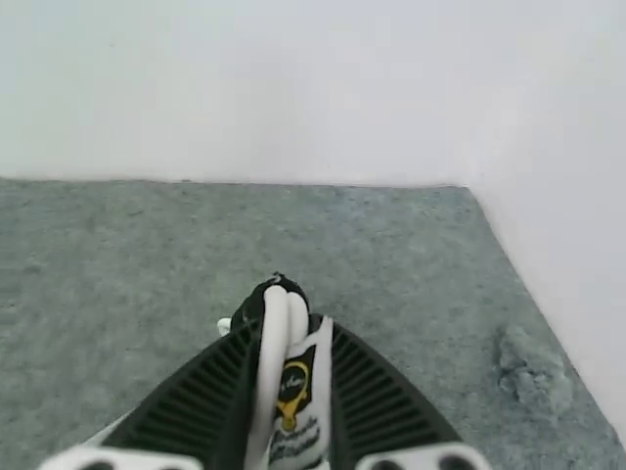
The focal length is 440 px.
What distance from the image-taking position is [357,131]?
1.506 ft

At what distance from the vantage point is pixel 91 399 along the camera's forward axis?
0.31m

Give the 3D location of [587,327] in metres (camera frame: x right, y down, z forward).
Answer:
(0.266, 0.092, 0.443)

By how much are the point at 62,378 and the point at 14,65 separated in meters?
0.23

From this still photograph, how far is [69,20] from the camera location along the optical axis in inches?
11.99

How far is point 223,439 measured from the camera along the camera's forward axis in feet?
0.28

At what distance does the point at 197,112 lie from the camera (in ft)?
1.28

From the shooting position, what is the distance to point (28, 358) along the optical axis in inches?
12.31

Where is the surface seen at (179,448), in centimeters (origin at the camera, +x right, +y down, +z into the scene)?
(-2.6, 3.9, 8.1)

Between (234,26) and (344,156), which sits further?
(344,156)

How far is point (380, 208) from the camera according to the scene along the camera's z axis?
1.691 ft

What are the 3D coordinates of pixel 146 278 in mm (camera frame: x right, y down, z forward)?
(-150, 37, 379)

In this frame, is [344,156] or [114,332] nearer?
[114,332]

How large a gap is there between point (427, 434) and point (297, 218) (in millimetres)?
398

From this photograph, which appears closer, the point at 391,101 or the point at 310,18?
the point at 310,18

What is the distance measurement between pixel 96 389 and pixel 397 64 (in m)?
0.36

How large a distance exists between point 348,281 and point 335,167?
0.14 meters

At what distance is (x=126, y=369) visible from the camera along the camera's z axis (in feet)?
1.07

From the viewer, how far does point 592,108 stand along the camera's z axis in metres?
0.43

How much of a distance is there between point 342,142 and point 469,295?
0.685ft

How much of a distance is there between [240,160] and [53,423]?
0.27 metres
